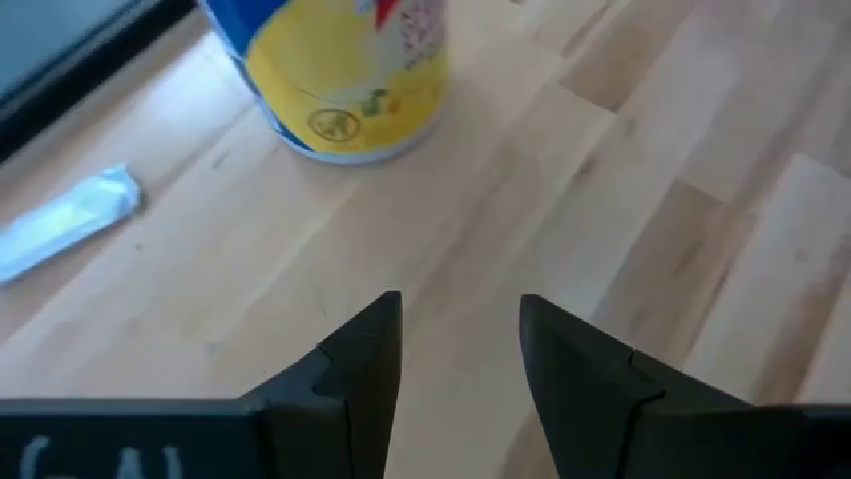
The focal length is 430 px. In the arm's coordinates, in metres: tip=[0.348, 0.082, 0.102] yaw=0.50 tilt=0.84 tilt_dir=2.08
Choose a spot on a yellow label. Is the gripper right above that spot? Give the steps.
Yellow label: at (347, 60)
Where the gripper would land: (455, 385)
Error right in the picture ≈ -0.041 m
Error up in the picture ≈ 0.108 m
Picture right, in the arm's axes = (cos(yaw), sin(yaw)) = (cos(0.50), sin(0.50)) = (0.878, 0.479)
Picture up, in the arm's axes = (-sin(yaw), cos(yaw)) = (-0.479, 0.878)
Move = error right * picture right + error up * picture up = -0.041 * (0.878, 0.479) + 0.108 * (-0.479, 0.878) = (-0.088, 0.075) m
Target = tip + move = (0.348, 0.082) + (-0.088, 0.075) = (0.260, 0.157) m
Distance to move = sqrt((-0.088)^2 + 0.075^2) = 0.116 m
Lined up (within 0.02 m)? 0.116 >= 0.02, so no
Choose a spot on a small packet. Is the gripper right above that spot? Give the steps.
Small packet: at (104, 198)
Where the gripper would land: (455, 385)
Error right in the picture ≈ -0.191 m
Error up in the picture ≈ 0.099 m
Picture right, in the arm's axes = (cos(yaw), sin(yaw)) = (cos(0.50), sin(0.50)) = (0.878, 0.479)
Picture up, in the arm's axes = (-sin(yaw), cos(yaw)) = (-0.479, 0.878)
Move = error right * picture right + error up * picture up = -0.191 * (0.878, 0.479) + 0.099 * (-0.479, 0.878) = (-0.215, -0.005) m
Target = tip + move = (0.348, 0.082) + (-0.215, -0.005) = (0.133, 0.077) m
Distance to move = sqrt((-0.215)^2 + (-0.005)^2) = 0.215 m
Lined up (within 0.02 m)? 0.215 >= 0.02, so no
